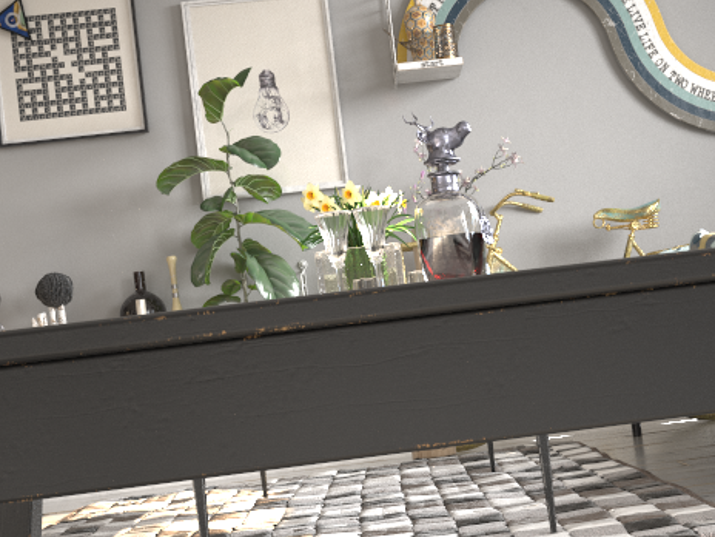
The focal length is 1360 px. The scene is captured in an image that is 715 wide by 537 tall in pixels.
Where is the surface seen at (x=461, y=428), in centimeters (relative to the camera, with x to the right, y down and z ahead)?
(6, 9, 74)

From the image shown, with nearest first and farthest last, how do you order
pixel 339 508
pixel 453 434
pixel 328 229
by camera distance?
pixel 453 434 → pixel 328 229 → pixel 339 508

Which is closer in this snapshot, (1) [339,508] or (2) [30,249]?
(1) [339,508]

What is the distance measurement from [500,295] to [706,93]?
4.96 metres

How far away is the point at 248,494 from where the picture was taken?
4.39m

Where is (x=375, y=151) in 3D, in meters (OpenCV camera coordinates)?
(0.07, -0.47, 5.51)

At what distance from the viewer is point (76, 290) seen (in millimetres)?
5489

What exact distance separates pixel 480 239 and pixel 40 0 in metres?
3.20

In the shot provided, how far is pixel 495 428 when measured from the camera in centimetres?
74

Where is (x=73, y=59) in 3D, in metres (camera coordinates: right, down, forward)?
(-1.11, -0.82, 5.52)

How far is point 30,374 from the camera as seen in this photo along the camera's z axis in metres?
0.75

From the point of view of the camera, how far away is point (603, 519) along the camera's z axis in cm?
283

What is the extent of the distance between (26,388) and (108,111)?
4.87m

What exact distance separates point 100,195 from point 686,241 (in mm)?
2353

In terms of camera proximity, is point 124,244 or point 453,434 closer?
point 453,434

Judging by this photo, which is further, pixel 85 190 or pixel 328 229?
pixel 85 190

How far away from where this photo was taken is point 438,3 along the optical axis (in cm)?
551

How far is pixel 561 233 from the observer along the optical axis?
5479 millimetres

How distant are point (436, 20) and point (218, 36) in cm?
87

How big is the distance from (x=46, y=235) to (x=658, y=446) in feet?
8.38

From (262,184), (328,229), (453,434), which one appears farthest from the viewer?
(262,184)

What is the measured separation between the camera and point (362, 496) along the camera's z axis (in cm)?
392

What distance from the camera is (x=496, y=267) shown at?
528 cm
